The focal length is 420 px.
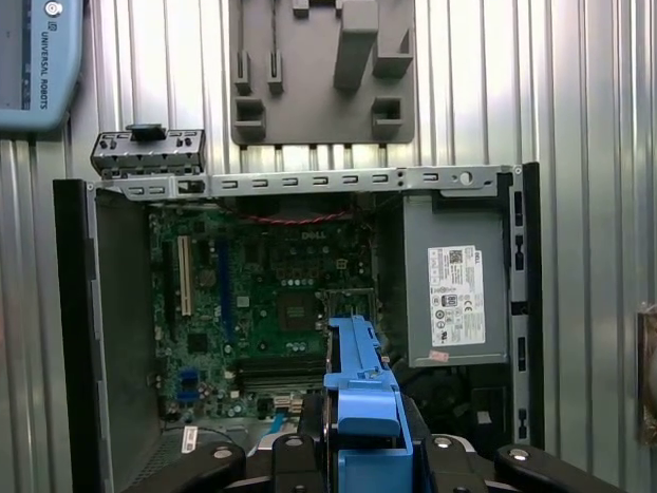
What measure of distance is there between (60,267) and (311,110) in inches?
11.68

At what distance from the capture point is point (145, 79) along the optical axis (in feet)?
1.54

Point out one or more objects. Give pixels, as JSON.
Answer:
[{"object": "disk", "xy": [357, 370]}]

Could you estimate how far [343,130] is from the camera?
47.4cm

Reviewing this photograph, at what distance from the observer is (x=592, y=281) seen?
489 millimetres

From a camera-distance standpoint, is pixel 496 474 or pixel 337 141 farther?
pixel 337 141

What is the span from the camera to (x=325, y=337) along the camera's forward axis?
0.46 metres

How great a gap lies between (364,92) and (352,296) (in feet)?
0.75

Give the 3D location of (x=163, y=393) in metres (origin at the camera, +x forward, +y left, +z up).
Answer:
(0.457, 0.183, -0.162)

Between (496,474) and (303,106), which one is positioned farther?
(303,106)

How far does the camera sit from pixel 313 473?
0.09m

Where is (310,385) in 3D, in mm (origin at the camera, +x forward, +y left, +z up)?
(459, 20, -154)

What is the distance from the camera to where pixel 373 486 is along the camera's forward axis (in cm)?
11.1

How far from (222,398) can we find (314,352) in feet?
0.37

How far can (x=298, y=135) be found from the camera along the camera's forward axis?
0.47 m

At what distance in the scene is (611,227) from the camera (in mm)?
489

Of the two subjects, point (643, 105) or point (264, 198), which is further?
point (643, 105)

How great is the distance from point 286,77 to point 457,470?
0.45 metres
